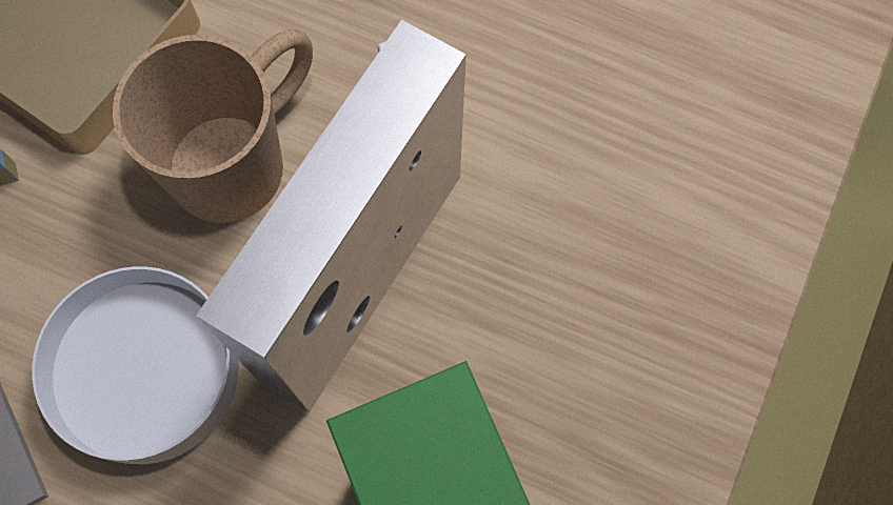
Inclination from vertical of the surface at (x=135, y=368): 90 deg
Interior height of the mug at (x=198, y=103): 3 inches
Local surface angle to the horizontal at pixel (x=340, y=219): 0 deg
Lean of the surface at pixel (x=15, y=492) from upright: 90 deg
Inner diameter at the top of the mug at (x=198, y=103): 3 inches
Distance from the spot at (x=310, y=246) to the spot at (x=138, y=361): 7 inches
